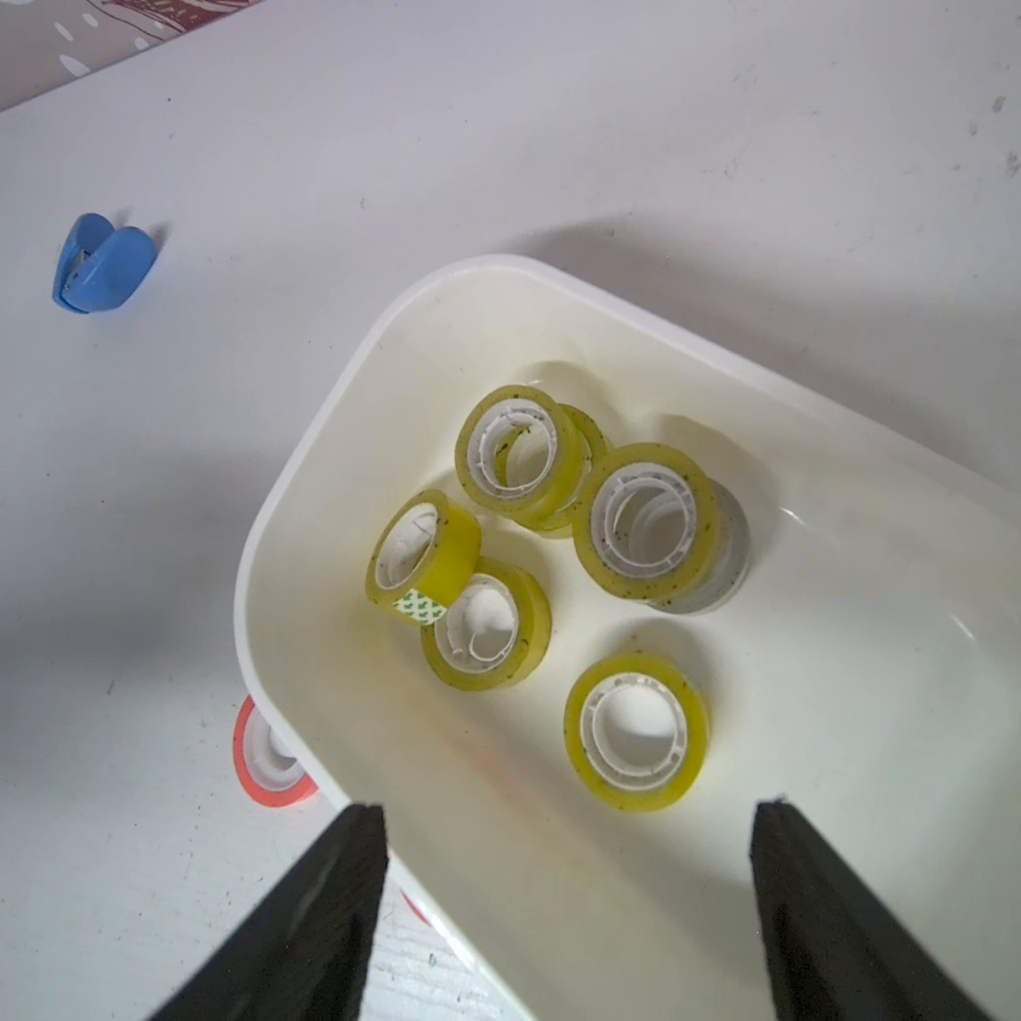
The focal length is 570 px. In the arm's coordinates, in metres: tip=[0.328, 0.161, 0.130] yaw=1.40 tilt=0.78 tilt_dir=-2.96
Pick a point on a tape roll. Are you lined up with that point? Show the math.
Tape roll: at (637, 714)
Spot straight below the gripper: (667, 750)
Error right in the image: about -0.013 m
Error up in the image: about 0.010 m
Image right, in the arm's axes = (cos(yaw), sin(yaw)) = (cos(1.40), sin(1.40)) = (0.170, 0.985)
Image up, in the arm's axes = (-sin(yaw), cos(yaw)) = (-0.985, 0.170)
Move = error right * image right + error up * image up = -0.013 * (0.170, 0.985) + 0.010 * (-0.985, 0.170) = (-0.012, -0.011) m
New position = tip + move = (0.328, 0.161) + (-0.012, -0.011) = (0.316, 0.150) m
Distance to move = sqrt((-0.012)^2 + (-0.011)^2) = 0.016 m
Lined up (within 0.02 m)? 0.016 < 0.02, so yes
